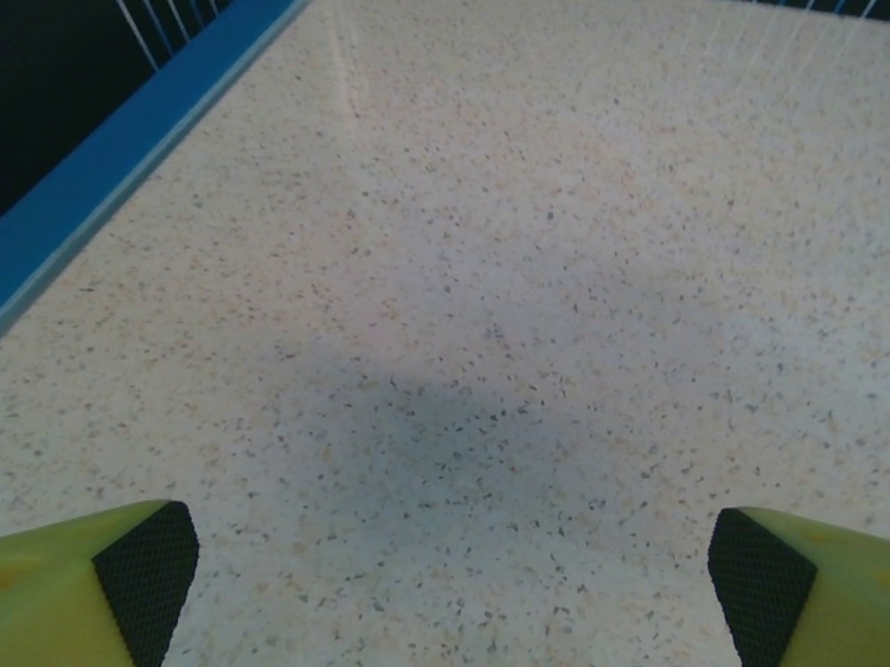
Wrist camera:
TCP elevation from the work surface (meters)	0.113
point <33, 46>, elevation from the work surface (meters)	0.038
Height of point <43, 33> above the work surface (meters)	0.041
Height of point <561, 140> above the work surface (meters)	0.000
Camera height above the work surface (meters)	0.210
